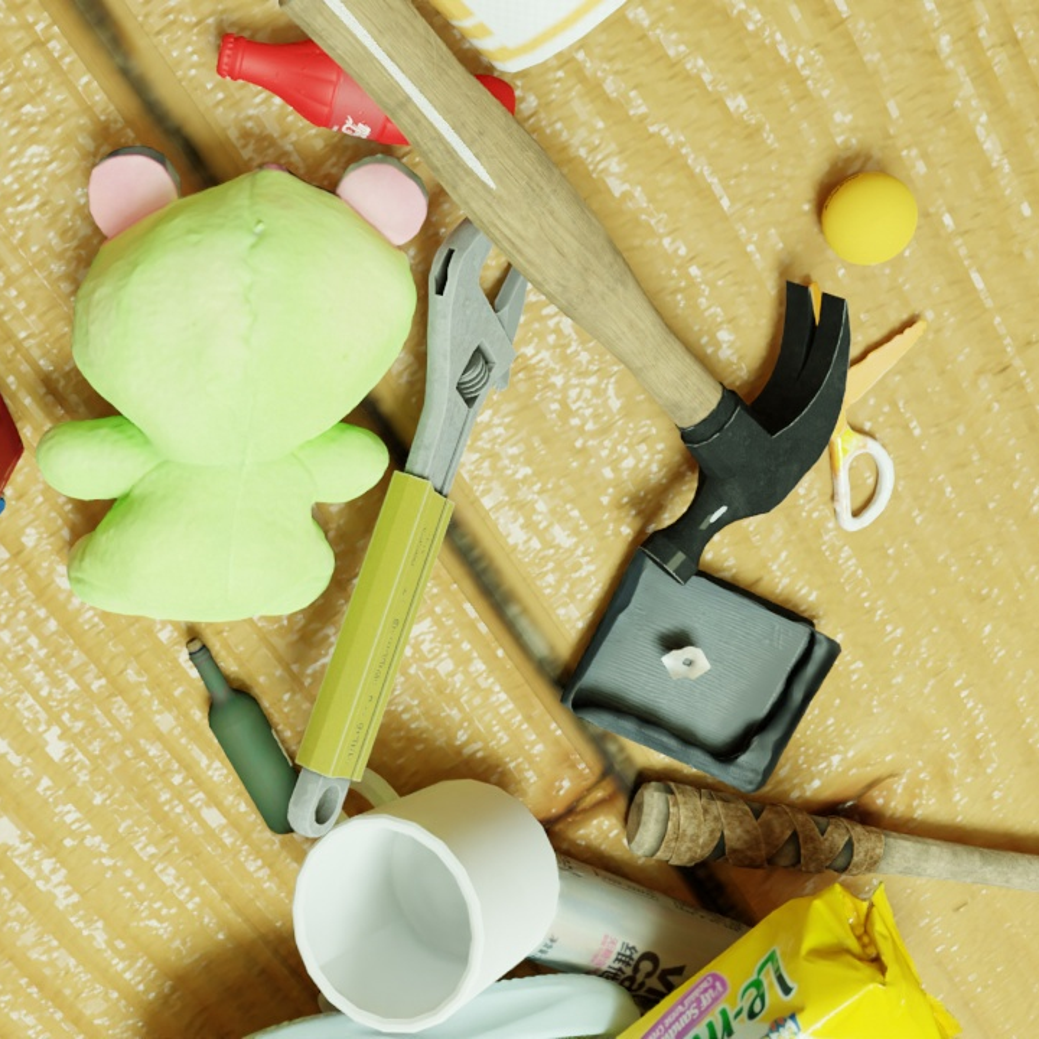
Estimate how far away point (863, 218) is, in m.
0.565
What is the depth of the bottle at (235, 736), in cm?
61.2
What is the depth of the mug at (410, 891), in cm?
60.0
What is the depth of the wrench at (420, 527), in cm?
55.7
